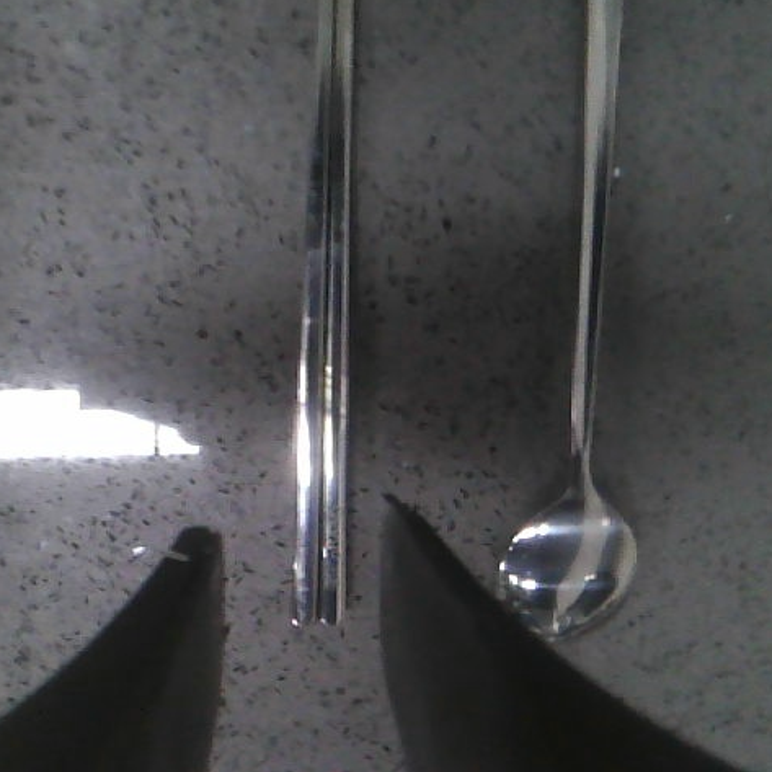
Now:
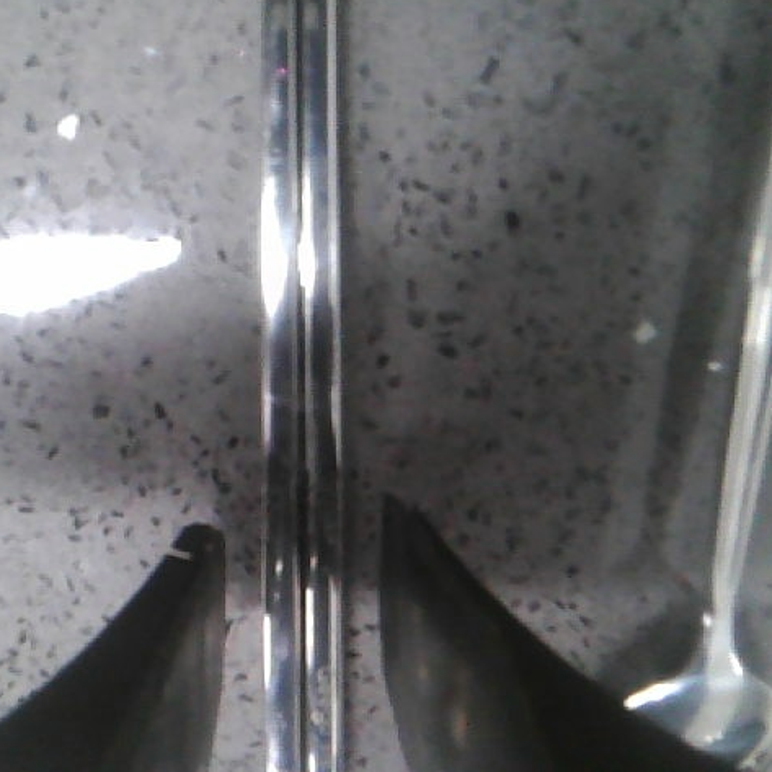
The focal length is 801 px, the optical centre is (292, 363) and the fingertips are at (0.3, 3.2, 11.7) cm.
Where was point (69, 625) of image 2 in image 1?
[166, 484]
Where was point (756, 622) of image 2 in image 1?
[614, 489]
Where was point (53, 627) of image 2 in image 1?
[155, 486]
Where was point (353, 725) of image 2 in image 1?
[352, 567]
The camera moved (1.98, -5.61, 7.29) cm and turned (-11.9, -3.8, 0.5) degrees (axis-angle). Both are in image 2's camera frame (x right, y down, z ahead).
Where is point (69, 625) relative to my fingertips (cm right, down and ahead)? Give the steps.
Same point in image 1: (166, 484)
Lens distortion: small
Without the rotation = (166, 484) rotated by (11.9, 3.8, -0.5) degrees = (221, 317)
Shift in y = 317 - 625 = -308 px
Pixels from centre = 317 - 363 = -46 px
Depth = (focal length * move down - pixels from centre * move ahead) / shift = (801 * (-5.61) - (-46) * 7.29) / (-308) = (-4493.61 - (-335.34)) / (-308) = -4158.27 / (-308) = 13.5 cm
Right of the camera = (x - centre x) * depth / focal length = (69 - 292) * 13.5 / 801 = -3.8 cm
Down from the camera = (y - centre y) * depth / focal length = (625 - 363) * 13.5 / 801 = 4.4 cm
From the fingertips = (right, down, depth) - fingertips = (-3.8, 4.4, 13.5) - (0.3, 3.2, 11.7) = (-4.1, 1.2, 1.8) cm
Would the fingertips close on that exact spot? maybe
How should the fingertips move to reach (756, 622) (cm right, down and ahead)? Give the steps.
Same point in image 1: (614, 489)
Lens distortion: small
Without the rotation = (614, 489) rotated by (11.9, 3.8, -0.5) degrees = (674, 320)
Shift in y = 320 - 622 = -302 px
Pixels from centre = 320 - 363 = -43 px
Depth = (focal length * move down - pixels from centre * move ahead) / shift = (801 * (-5.61) - (-43) * 7.29) / (-302) = (-4493.61 - (-313.47)) / (-302) = -4180.14 / (-302) = 13.8 cm
Right of the camera = (x - centre x) * depth / focal length = (756 - 292) * 13.8 / 801 = 8.0 cm
Down from the camera = (y - centre y) * depth / focal length = (622 - 363) * 13.8 / 801 = 4.5 cm
From the fingertips = (right, down, depth) - fingertips = (8.0, 4.5, 13.8) - (0.3, 3.2, 11.7) = (7.7, 1.3, 2.1) cm
Would the fingertips close on that exact spot? no
